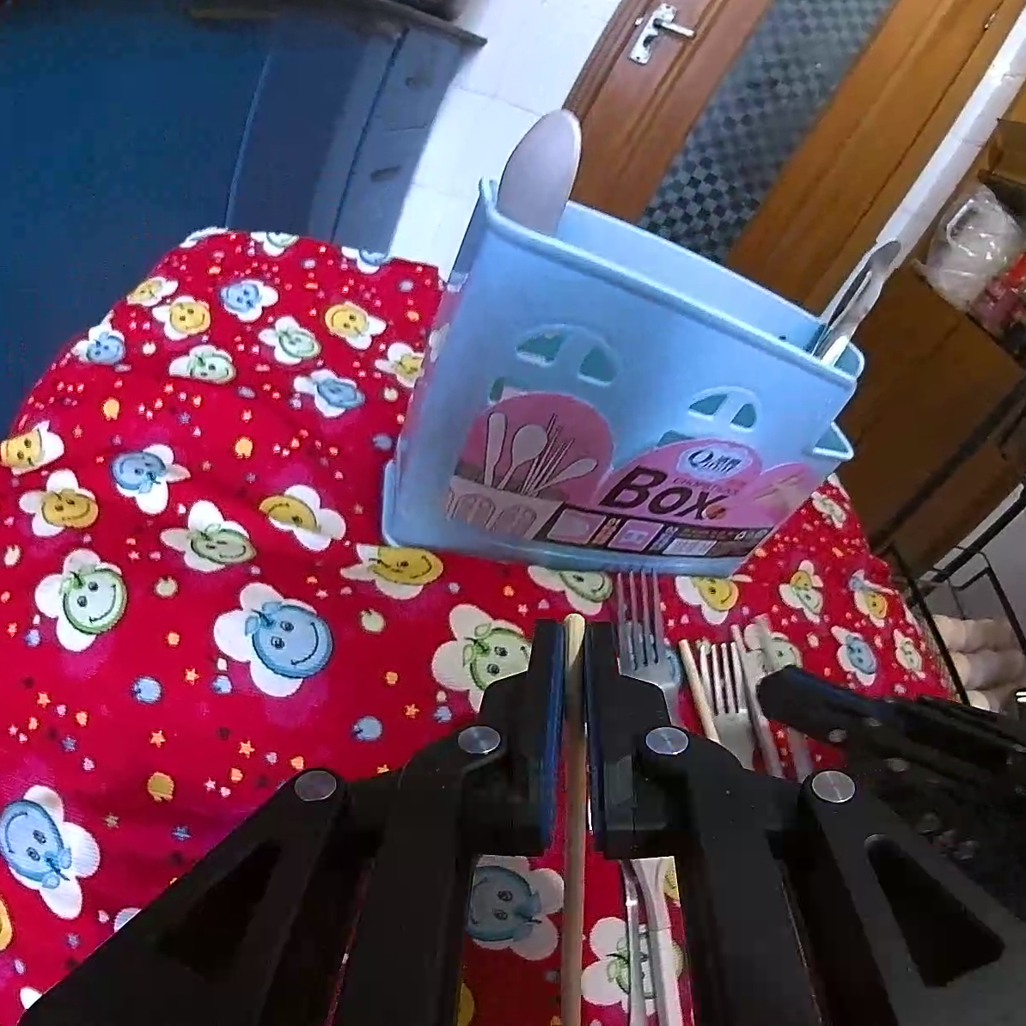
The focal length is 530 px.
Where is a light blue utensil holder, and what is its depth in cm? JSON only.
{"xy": [596, 360], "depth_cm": 15.5}
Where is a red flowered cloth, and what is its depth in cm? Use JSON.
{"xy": [167, 613], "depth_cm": 13.0}
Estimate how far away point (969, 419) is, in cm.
76.1
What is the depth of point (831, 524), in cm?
38.3
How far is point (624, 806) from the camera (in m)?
0.069
